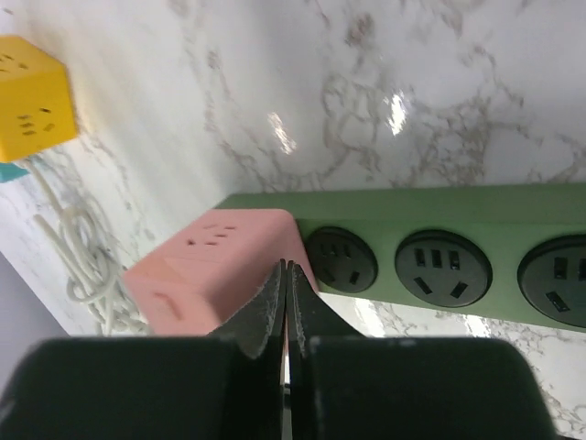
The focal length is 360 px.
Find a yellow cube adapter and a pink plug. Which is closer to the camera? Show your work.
Yellow cube adapter: pixel (32, 97), depth ≈ 24.1 cm
Pink plug: pixel (210, 266), depth ≈ 14.0 cm
Compare the depths: 14.0 < 24.1
Closer: pink plug
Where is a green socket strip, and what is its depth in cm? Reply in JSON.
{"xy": [439, 210], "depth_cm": 13.9}
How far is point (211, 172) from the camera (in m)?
0.229
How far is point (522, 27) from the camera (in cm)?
11.4
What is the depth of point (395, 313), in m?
0.208
